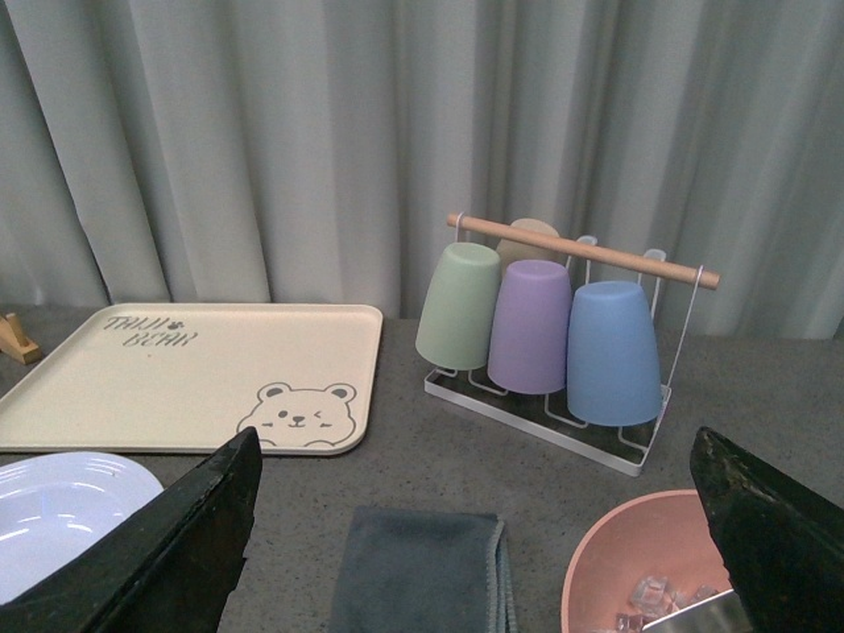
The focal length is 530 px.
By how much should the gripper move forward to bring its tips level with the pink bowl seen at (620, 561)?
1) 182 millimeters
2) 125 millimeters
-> 2)
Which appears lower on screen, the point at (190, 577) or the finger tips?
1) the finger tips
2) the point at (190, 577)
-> 2)
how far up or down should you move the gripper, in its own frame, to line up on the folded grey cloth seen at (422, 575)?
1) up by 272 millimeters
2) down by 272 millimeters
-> 2)
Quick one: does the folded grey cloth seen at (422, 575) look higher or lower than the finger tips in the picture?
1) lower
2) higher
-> 1)
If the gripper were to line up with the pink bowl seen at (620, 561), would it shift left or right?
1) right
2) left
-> 1)
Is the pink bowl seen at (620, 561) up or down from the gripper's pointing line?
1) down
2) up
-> 1)
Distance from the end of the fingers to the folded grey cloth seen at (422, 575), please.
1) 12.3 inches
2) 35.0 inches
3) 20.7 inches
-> 1)
